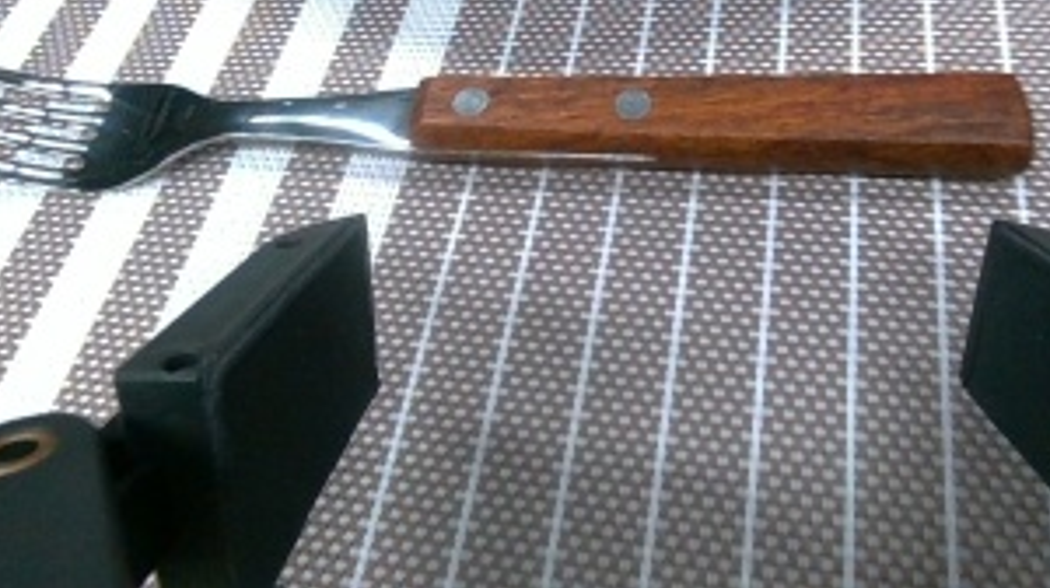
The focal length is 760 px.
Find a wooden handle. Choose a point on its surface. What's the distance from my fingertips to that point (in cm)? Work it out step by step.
Where the fingertips would meet: pixel (653, 271), depth ≈ 11.2 cm
Wooden handle: pixel (932, 124), depth ≈ 11.8 cm
Forward = object depth - fingertip depth = 11.8 - 11.2 = 0.6 cm
Right of the fingertips ≈ 4.4 cm
Down from the fingertips ≈ -2.3 cm
Distance = √(forward² + right² + down²) = √(0.6² + 4.4² + (-2.3)²) = 5.0 cm
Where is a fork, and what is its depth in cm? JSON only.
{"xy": [19, 127], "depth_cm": 14.9}
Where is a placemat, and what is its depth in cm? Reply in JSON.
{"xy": [680, 456], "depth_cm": 10.5}
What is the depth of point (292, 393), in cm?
7.4
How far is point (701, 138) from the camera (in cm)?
12.2
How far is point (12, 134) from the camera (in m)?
0.15
